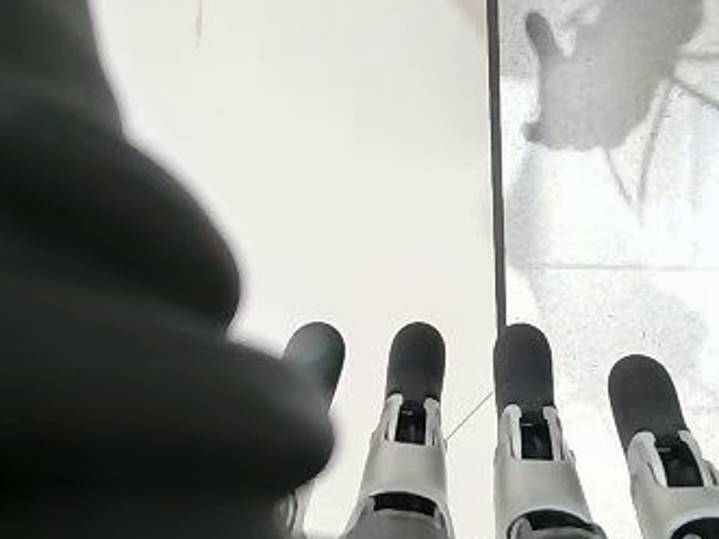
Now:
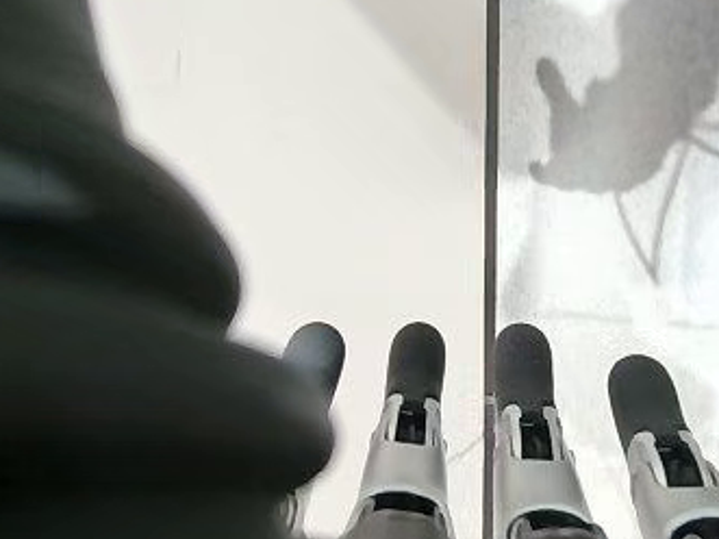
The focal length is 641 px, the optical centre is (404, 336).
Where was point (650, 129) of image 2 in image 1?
[647, 78]
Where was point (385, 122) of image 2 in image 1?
[394, 83]
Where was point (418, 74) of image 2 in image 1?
[422, 31]
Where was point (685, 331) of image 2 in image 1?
[694, 275]
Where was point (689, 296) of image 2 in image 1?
[697, 240]
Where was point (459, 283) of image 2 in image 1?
[471, 240]
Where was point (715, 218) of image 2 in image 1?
out of view
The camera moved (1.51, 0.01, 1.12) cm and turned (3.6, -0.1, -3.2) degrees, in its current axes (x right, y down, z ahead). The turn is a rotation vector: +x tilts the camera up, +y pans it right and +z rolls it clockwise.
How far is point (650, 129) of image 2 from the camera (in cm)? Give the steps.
Same point in image 1: (647, 78)
Lens distortion: small
Without the rotation = (647, 78) rotated by (-3.6, 0.1, 3.2) degrees = (656, 137)
Shift in y = 137 − 129 = 8 px, too small to triangulate
Depth ≈ 59.1 cm
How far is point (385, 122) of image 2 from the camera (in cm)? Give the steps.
Same point in image 1: (394, 83)
Lens distortion: small
Without the rotation = (394, 83) rotated by (-3.6, 0.1, 3.2) degrees = (408, 128)
Shift in x = 408 − 385 = 23 px
Pixels from centre = 408 − 404 = 4 px
Depth = (focal length × move right − pixels from centre × move ahead) / shift = (641 × 1.51 − 4 × 1.12) / 23 = (967.91 − 4.48) / 23 = 963.43 / 23 = 41.9 cm
